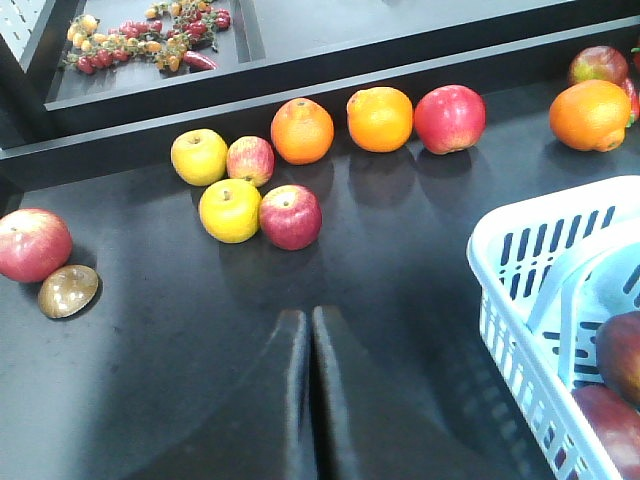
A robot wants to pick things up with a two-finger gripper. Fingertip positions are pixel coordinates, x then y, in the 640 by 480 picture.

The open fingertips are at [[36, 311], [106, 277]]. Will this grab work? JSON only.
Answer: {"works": true}

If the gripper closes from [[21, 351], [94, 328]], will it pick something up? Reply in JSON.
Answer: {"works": false, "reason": "misses"}

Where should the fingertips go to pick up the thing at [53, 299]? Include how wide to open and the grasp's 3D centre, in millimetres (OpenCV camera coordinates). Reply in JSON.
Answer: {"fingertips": [[49, 325], [90, 265]], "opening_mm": 89, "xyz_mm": [-293, 94, 615]}

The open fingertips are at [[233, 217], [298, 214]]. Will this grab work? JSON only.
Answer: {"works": false, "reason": "finger_hits_object"}

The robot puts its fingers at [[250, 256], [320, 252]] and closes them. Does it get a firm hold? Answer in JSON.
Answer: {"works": false, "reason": "misses"}

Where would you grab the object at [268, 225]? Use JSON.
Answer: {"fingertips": [[255, 228], [326, 212]]}

